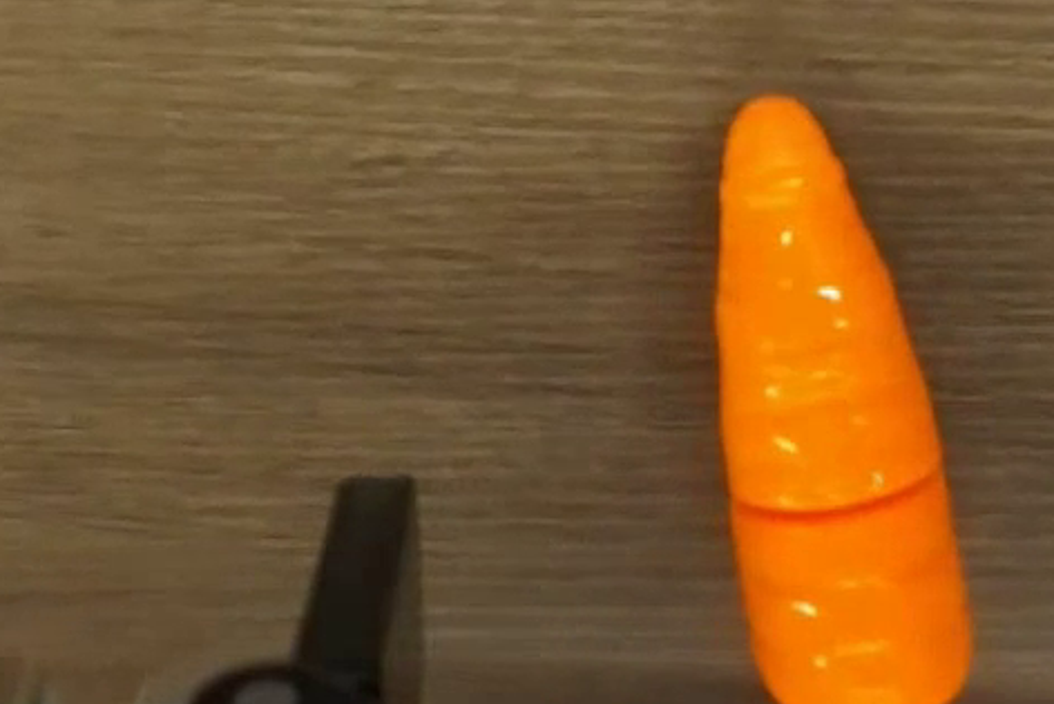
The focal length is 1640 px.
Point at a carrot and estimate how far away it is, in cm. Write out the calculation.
Location: (836, 443)
Endpoints: (721, 434), (932, 400)
Size in the image = √((932 − 721)² + (434 − 400)²) = 214 px
Real size ≈ 3.2 cm
Distance = focal length × real size / size in the image = 1640 × 3.2 / 214 = 24.5 cm
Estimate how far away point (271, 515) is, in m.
0.282
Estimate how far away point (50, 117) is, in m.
0.262
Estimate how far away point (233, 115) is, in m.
0.261
